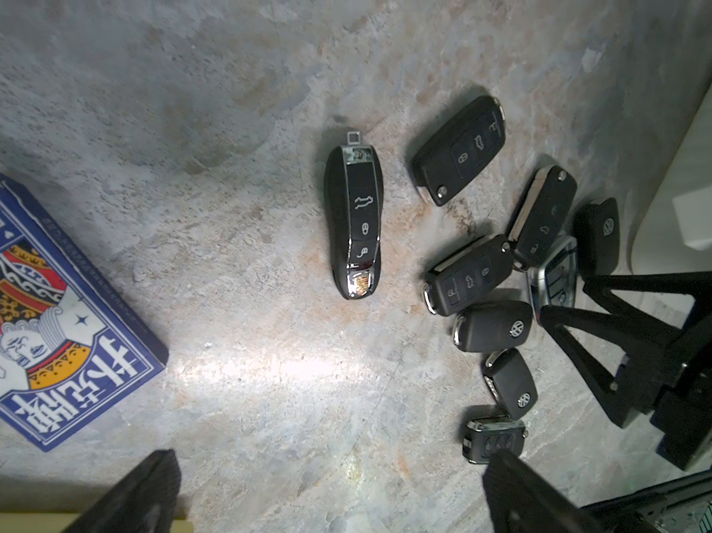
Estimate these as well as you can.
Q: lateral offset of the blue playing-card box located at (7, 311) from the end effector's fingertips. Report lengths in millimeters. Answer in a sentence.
The left-right offset of the blue playing-card box located at (7, 311) with respect to the end effector is 121 mm left.

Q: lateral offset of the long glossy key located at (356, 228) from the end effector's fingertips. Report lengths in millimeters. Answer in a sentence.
The left-right offset of the long glossy key located at (356, 228) with respect to the end effector is 14 mm right.

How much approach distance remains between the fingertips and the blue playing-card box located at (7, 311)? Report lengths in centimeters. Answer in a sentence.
In the pointing direction, the distance still to close between the jaws and the blue playing-card box located at (7, 311) is 3.9 cm.

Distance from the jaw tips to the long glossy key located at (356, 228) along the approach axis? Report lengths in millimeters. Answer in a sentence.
The axial distance from the jaws to the long glossy key located at (356, 228) is 94 mm.

